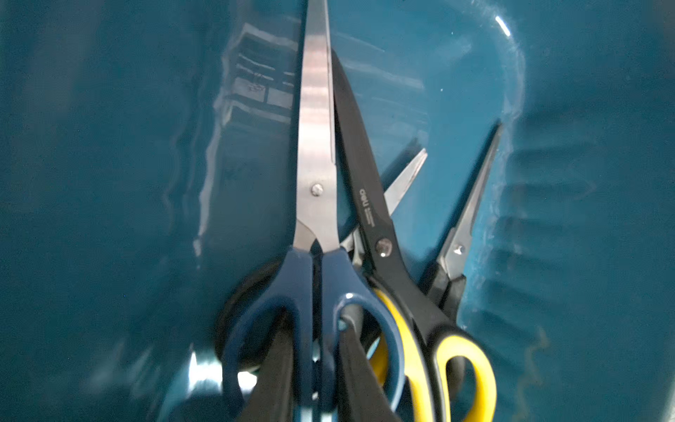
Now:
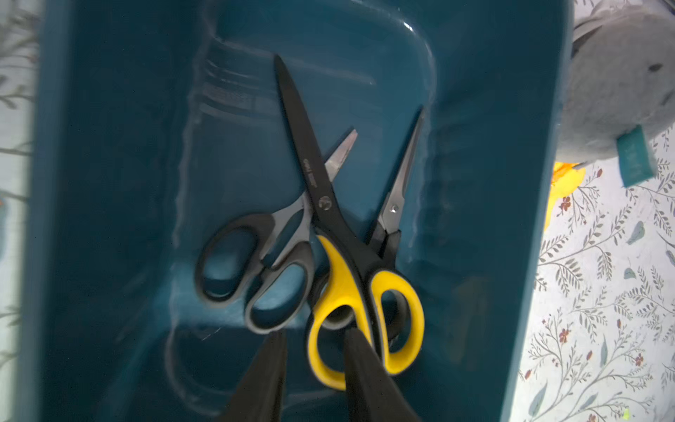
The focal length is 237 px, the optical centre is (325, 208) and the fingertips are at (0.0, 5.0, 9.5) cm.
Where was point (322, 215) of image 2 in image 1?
[379, 261]
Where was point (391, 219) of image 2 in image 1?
[455, 262]
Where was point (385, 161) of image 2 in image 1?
[452, 185]
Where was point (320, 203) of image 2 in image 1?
[378, 247]
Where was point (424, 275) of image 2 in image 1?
[490, 329]
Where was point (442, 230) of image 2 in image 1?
[515, 277]
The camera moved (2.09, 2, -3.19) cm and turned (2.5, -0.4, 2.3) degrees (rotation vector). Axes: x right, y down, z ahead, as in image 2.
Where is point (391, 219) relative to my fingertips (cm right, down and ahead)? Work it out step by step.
In image 1: (455, 262)
Lens distortion: small
Without the rotation = (455, 262) rotated by (-2.5, 0.4, -2.3) degrees = (461, 268)
Disparity in x = 461 - 391 = 70 px
Pixels from centre = 461 - 325 = 136 px
Depth = (focal length · move right - pixels from centre · move ahead) / disparity = (237 · 2.09 - 136 · (-3.19)) / 70 = (495.33 - (-433.84)) / 70 = 929.17 / 70 = 13.3 cm
Right of the camera = (x - centre x) · depth / focal length = (391 - 325) · 13.3 / 237 = 3.7 cm
Down from the camera = (y - centre y) · depth / focal length = (219 - 208) · 13.3 / 237 = 0.6 cm
From the fingertips = (right, down, depth) - fingertips = (3.7, 0.6, 13.3) - (0.0, 5.0, 9.5) = (3.7, -4.4, 3.8) cm
Would the fingertips close on that exact spot? no
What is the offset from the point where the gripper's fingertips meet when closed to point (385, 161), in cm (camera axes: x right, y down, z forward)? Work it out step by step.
In image 1: (452, 185)
Lens distortion: small
Without the rotation = (452, 185) rotated by (-2.5, 0.4, -2.3) degrees = (453, 190)
Disparity in x = 453 - 385 = 68 px
Pixels from centre = 453 - 325 = 128 px
Depth = (focal length · move right - pixels from centre · move ahead) / disparity = (237 · 2.09 - 128 · (-3.19)) / 68 = (495.33 - (-408.32)) / 68 = 903.65 / 68 = 13.3 cm
Right of the camera = (x - centre x) · depth / focal length = (385 - 325) · 13.3 / 237 = 3.4 cm
Down from the camera = (y - centre y) · depth / focal length = (161 - 208) · 13.3 / 237 = -2.6 cm
From the fingertips = (right, down, depth) - fingertips = (3.4, -2.6, 13.3) - (0.0, 5.0, 9.5) = (3.4, -7.6, 3.8) cm
Would the fingertips close on that exact spot? no
